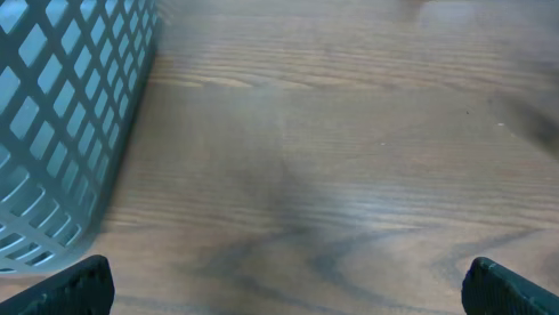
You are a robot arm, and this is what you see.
How long would a straight line from the point at <525, 263> to the point at <14, 130> be, in inches? Answer: 16.1
Estimate how far from the lens the point at <284, 167> is. Use inches. Answer: 15.2
What's the distance to the point at <14, 130> from the camera position, in inches? Answer: 8.2
Depth to the point at <525, 263>, please. Use inches. Answer: 13.1
Give an estimate of the distance between the point at <525, 225> and the point at <284, 167>. Use inches. Answer: 9.5
